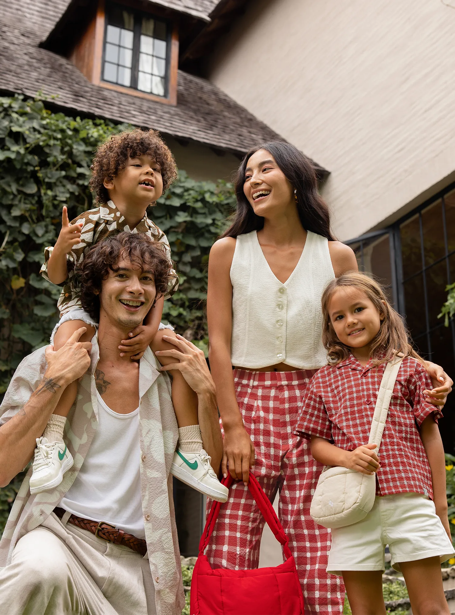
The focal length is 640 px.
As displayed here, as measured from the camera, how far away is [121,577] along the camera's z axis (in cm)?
229

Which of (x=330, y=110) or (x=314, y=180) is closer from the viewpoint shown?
(x=314, y=180)

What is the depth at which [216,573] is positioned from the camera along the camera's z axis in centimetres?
225

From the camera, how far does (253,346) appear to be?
8.78 feet

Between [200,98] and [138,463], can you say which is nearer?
[138,463]

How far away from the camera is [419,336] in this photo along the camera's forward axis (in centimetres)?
668

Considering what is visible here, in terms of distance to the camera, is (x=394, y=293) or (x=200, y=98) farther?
(x=200, y=98)

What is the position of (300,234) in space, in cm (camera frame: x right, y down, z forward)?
(34, -33, 291)

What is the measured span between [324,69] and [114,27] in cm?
272

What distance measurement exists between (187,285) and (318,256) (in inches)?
153

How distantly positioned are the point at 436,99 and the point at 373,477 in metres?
4.95

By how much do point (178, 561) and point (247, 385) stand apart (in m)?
0.74

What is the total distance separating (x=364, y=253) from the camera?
23.1 ft

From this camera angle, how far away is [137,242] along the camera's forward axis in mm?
2742

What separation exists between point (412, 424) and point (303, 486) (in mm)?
487

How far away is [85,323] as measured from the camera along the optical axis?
8.94ft

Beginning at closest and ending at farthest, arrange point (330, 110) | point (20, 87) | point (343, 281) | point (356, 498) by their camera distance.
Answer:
point (356, 498) → point (343, 281) → point (20, 87) → point (330, 110)

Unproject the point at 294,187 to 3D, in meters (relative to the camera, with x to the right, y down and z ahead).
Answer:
(0.30, -0.54, 2.86)

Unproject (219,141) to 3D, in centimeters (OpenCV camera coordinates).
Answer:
(-9, -191, 734)

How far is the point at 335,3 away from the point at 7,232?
16.2 feet

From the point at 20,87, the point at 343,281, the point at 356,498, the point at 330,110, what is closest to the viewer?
the point at 356,498

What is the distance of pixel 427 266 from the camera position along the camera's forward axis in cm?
650

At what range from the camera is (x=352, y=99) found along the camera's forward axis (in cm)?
732
